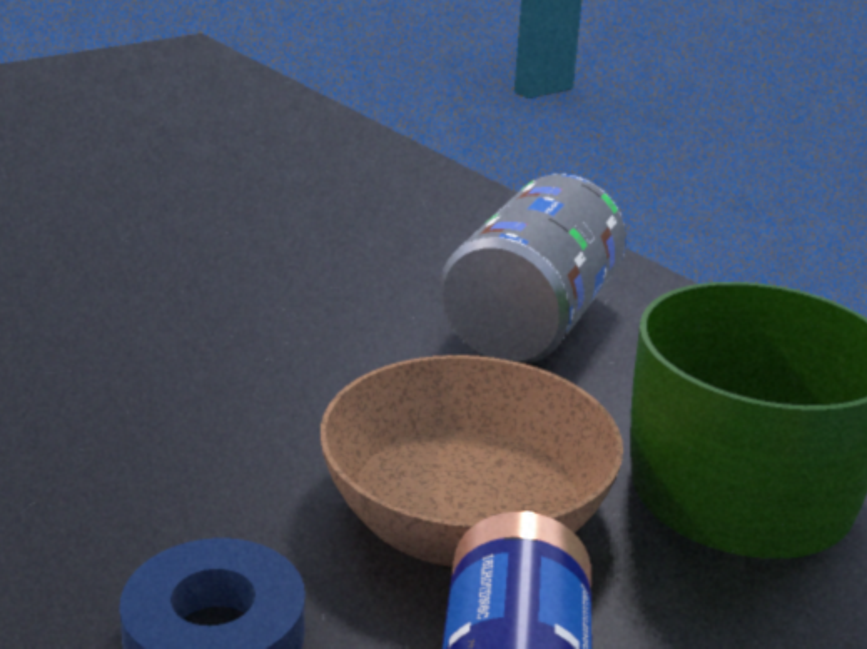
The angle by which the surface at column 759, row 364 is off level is 87 degrees.
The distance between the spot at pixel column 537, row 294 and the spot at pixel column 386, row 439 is 11.3 centimetres.
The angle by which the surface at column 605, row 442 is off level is 73 degrees.
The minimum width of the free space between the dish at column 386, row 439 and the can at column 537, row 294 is 4.6 centimetres.
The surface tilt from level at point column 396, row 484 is 0 degrees.
